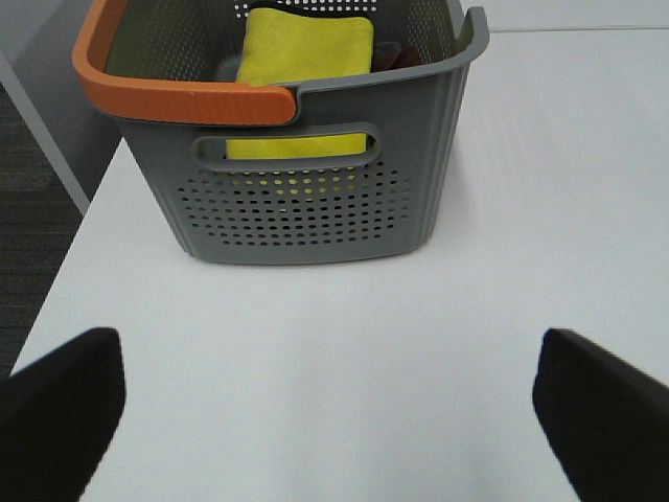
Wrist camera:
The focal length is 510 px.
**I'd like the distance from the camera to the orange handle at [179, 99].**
approx. 288 millimeters

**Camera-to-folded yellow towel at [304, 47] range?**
approx. 524 millimeters

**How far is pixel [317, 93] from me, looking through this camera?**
approx. 284 millimeters

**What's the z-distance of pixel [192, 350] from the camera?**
approx. 393 millimeters

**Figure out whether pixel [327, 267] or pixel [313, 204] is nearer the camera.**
pixel [313, 204]

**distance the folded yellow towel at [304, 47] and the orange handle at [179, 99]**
approx. 267 millimeters

